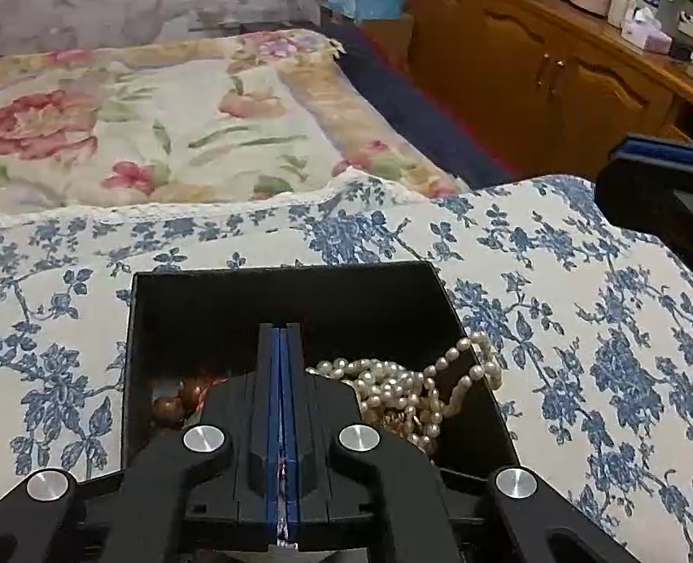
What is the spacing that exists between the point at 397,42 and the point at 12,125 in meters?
1.405

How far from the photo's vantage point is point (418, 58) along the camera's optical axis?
179.0cm

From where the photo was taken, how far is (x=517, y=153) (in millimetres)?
1530

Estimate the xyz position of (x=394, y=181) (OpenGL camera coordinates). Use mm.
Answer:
(86, 172, -854)

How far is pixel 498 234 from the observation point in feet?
1.123

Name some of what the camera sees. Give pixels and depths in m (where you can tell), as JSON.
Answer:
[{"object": "black open box", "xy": [280, 291], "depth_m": 0.208}, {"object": "white pearl necklace", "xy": [409, 384]}, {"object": "wooden cabinet", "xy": [564, 67], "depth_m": 1.270}, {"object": "floral bedspread", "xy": [116, 124], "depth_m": 0.861}]

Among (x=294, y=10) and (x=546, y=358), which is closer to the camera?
(x=546, y=358)

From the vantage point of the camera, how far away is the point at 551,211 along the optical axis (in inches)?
14.81

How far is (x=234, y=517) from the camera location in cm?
7.1

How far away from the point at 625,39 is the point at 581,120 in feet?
0.951

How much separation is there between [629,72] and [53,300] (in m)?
1.379

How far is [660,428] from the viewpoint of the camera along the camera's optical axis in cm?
24.5

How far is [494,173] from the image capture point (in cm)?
94.1

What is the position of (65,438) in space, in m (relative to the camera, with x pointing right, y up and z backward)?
(-0.119, -0.073, -0.187)

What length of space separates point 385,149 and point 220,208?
0.362 metres

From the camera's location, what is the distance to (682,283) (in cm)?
34.5

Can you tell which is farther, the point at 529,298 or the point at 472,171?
the point at 472,171

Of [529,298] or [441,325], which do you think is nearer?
[441,325]
